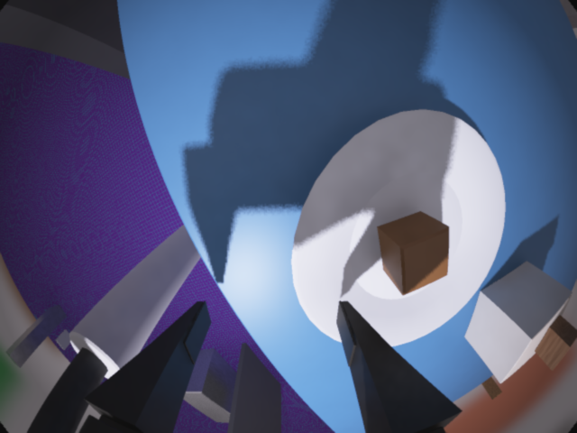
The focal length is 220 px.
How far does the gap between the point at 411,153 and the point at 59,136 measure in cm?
190.4

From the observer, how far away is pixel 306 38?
9.5 cm

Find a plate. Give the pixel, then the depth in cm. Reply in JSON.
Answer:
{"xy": [385, 192], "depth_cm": 11.9}

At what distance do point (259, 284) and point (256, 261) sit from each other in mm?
18

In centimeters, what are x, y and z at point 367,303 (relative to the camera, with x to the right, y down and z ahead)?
(5.5, 6.0, 13.8)

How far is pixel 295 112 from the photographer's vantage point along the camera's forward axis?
0.356 ft

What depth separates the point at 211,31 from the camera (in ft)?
0.299

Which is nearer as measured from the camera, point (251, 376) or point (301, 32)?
point (301, 32)

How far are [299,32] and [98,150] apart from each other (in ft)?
4.687

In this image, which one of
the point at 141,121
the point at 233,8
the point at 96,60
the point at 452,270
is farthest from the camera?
the point at 141,121

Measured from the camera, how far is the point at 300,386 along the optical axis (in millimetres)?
180

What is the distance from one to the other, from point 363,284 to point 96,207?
154.4 centimetres

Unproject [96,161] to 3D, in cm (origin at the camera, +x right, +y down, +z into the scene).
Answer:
(-114.8, -33.2, 93.7)

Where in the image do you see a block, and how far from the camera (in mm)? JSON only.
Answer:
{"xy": [414, 251], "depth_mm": 95}

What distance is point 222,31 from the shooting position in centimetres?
9.2

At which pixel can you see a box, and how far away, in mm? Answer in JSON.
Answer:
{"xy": [504, 313], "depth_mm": 115}

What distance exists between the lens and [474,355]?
197 millimetres

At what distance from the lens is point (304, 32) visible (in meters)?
0.094

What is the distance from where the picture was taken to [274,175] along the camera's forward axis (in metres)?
0.119
